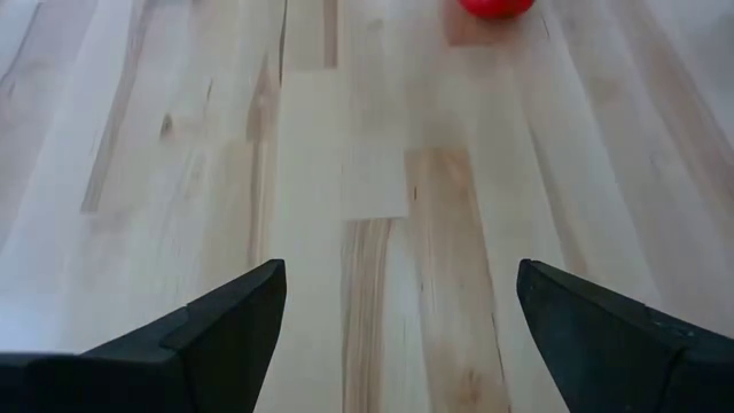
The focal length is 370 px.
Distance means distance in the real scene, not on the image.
Distance of point column 449, row 308 relative to point column 354, row 301? A rough figure will do. Use a full sentence.
Answer: The distance from point column 354, row 301 to point column 449, row 308 is 5 centimetres.
Find the distance between point column 354, row 301 and the camera. A rough figure will do. Use a full sentence.
Answer: Along the camera's viewing axis, point column 354, row 301 is 22 centimetres out.
How far back from the lens is point column 162, row 135? A rough figure will do. Use a full sentence.
Answer: The depth at point column 162, row 135 is 27 centimetres.
In this picture, how far from the camera is point column 449, row 308? A rough figure will do. Use a full sentence.
Answer: The distance between the camera and point column 449, row 308 comes out to 21 centimetres.
In this picture, how far from the camera is point column 387, row 334? A rough figure will do. Use a full sentence.
Answer: The camera sees point column 387, row 334 at a depth of 21 centimetres.
